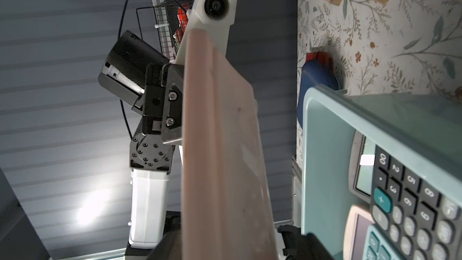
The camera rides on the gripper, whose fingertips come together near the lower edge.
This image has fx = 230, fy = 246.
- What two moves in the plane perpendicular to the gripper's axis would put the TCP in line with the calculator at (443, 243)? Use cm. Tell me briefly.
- The gripper should go 15.8 cm right and 7.7 cm down.
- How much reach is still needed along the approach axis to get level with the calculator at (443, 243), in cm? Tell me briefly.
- 5.7 cm along the approach axis.
